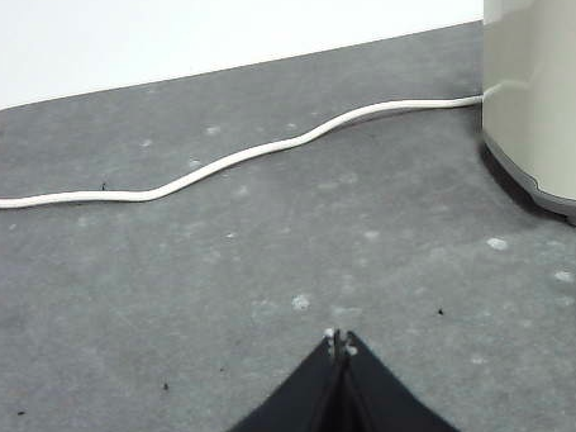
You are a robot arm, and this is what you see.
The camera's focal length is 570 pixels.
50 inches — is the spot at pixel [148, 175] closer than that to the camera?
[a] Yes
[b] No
a
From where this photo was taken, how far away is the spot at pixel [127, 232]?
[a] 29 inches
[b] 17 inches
b
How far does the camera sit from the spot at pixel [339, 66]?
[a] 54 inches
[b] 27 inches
b
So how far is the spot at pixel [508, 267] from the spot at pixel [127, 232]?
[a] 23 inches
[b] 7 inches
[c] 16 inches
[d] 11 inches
d
